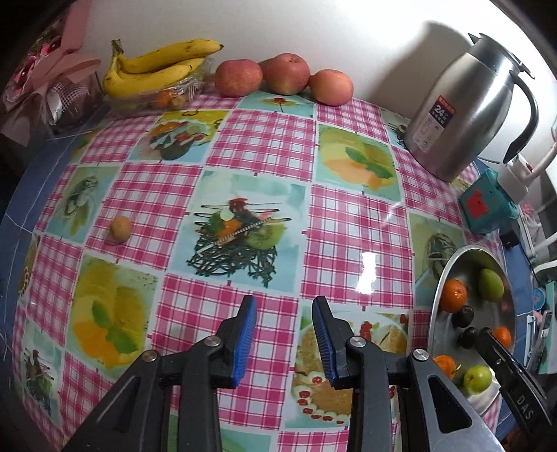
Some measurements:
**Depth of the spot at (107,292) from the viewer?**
6.2 inches

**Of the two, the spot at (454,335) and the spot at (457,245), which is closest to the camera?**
The spot at (454,335)

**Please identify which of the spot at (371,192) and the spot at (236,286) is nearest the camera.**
The spot at (236,286)

